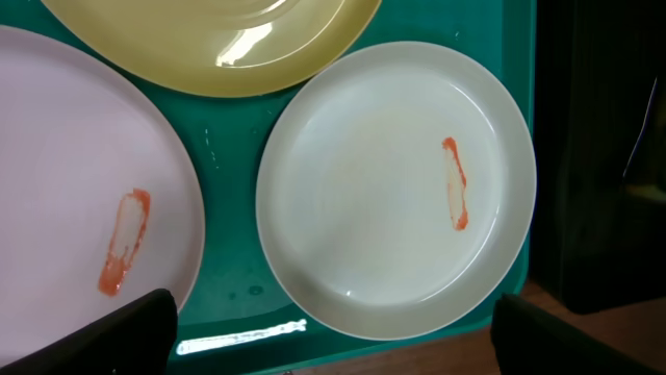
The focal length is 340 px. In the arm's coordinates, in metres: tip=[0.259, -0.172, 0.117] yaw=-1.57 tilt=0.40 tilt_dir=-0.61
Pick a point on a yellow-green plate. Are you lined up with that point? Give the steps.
Yellow-green plate: pixel (227, 48)
Where the gripper would land: (287, 218)
Offset right in the picture ≈ -0.033 m
Offset up in the picture ≈ 0.097 m
Picture right, in the arm's axes = (cos(yaw), sin(yaw)) = (cos(-1.57), sin(-1.57)) = (0.001, -1.000)
Picture up, in the arm's axes = (-sin(yaw), cos(yaw)) = (1.000, 0.001)
Move = offset right * picture right + offset up * picture up = -0.033 * (0.001, -1.000) + 0.097 * (1.000, 0.001) = (0.097, 0.033) m
New position = tip + move = (0.259, -0.172) + (0.097, 0.033) = (0.356, -0.139) m
Length of the move = sqrt(0.097^2 + 0.033^2) = 0.102 m
Lined up (within 0.02 m)? 0.102 >= 0.02, so no
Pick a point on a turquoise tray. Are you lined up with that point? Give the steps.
Turquoise tray: pixel (239, 305)
Where the gripper would land: (287, 218)
Offset right in the picture ≈ -0.030 m
Offset up in the picture ≈ -0.058 m
Picture right, in the arm's axes = (cos(yaw), sin(yaw)) = (cos(-1.57), sin(-1.57)) = (0.001, -1.000)
Picture up, in the arm's axes = (-sin(yaw), cos(yaw)) = (1.000, 0.001)
Move = offset right * picture right + offset up * picture up = -0.030 * (0.001, -1.000) + (-0.058) * (1.000, 0.001) = (-0.058, 0.030) m
New position = tip + move = (0.259, -0.172) + (-0.058, 0.030) = (0.201, -0.142) m
Length of the move = sqrt((-0.058)^2 + 0.030^2) = 0.065 m
Lined up (within 0.02 m)? 0.065 >= 0.02, so no
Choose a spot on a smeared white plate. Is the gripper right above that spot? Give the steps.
Smeared white plate: pixel (391, 256)
Where the gripper would land: (287, 218)
Offset right in the picture ≈ 0.072 m
Offset up in the picture ≈ -0.030 m
Picture right, in the arm's axes = (cos(yaw), sin(yaw)) = (cos(-1.57), sin(-1.57)) = (0.001, -1.000)
Picture up, in the arm's axes = (-sin(yaw), cos(yaw)) = (1.000, 0.001)
Move = offset right * picture right + offset up * picture up = 0.072 * (0.001, -1.000) + (-0.030) * (1.000, 0.001) = (-0.030, -0.072) m
New position = tip + move = (0.259, -0.172) + (-0.030, -0.072) = (0.229, -0.244) m
Length of the move = sqrt((-0.030)^2 + (-0.072)^2) = 0.078 m
Lined up (within 0.02 m)? 0.078 >= 0.02, so no
